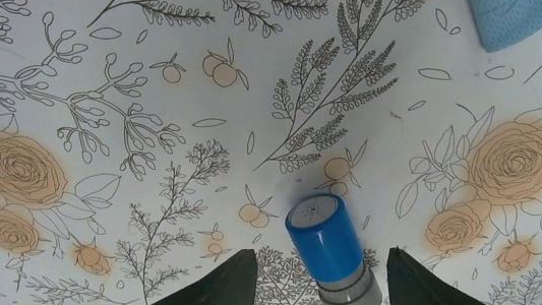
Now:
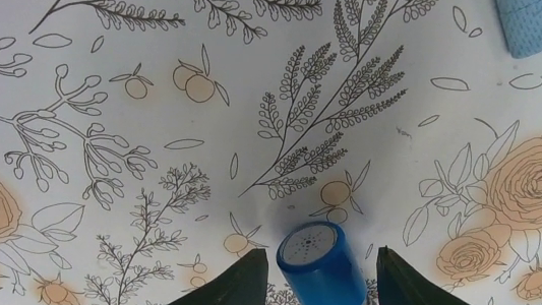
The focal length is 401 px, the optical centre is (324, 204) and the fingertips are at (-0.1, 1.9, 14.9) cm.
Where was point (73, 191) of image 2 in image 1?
[112, 163]
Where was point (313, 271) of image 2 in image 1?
[317, 233]
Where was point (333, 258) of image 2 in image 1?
[333, 223]
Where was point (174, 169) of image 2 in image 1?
[199, 144]
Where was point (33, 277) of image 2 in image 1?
[71, 241]
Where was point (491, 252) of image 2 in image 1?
[474, 226]
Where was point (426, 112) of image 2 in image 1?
[415, 98]
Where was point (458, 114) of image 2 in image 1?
[442, 100]
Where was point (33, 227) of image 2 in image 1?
[75, 195]
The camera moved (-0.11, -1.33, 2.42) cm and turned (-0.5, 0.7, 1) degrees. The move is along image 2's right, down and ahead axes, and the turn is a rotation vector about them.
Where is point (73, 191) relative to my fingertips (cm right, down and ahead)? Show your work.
In image 1: (112, 163)
Lens distortion: small
Corrected for the turn = (112, 163) rotated by (0.5, -0.7, -1) degrees = (105, 163)
Parallax in x = 105 - 73 = 32 px
Pixels from centre = 105 - 324 = -219 px
Depth = (focal length * move right - pixels from centre * move ahead) / parallax = (401 * (-0.11) - (-219) * 2.42) / 32 = (-44.11 - (-529.98)) / 32 = 485.87 / 32 = 15.2 cm
Right of the camera = (x - centre x) * depth / focal length = (73 - 324) * 15.2 / 401 = -9.5 cm
Down from the camera = (y - centre y) * depth / focal length = (191 - 204) * 15.2 / 401 = -0.5 cm
From the fingertips = (right, down, depth) - fingertips = (-9.5, -0.5, 15.2) - (-0.1, 1.9, 14.9) = (-9.4, -2.4, 0.3) cm
If I closed now, would that point be between the fingertips? no
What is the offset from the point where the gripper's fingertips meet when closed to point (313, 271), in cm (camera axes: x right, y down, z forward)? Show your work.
In image 1: (317, 233)
Lens distortion: small
Corrected for the turn = (317, 233) rotated by (0.5, -0.7, -1) degrees = (313, 230)
Parallax in y = 230 - 271 = -41 px
Pixels from centre = 230 - 204 = 26 px
Depth = (focal length * move down - pixels from centre * move ahead) / parallax = (401 * (-1.33) - 26 * 2.42) / (-41) = (-533.33 - 62.92) / (-41) = -596.25 / (-41) = 14.5 cm
Right of the camera = (x - centre x) * depth / focal length = (313 - 324) * 14.5 / 401 = -0.4 cm
Down from the camera = (y - centre y) * depth / focal length = (271 - 204) * 14.5 / 401 = 2.4 cm
From the fingertips = (right, down, depth) - fingertips = (-0.4, 2.4, 14.5) - (-0.1, 1.9, 14.9) = (-0.3, 0.5, -0.4) cm
If I closed now, would that point be between the fingertips? yes
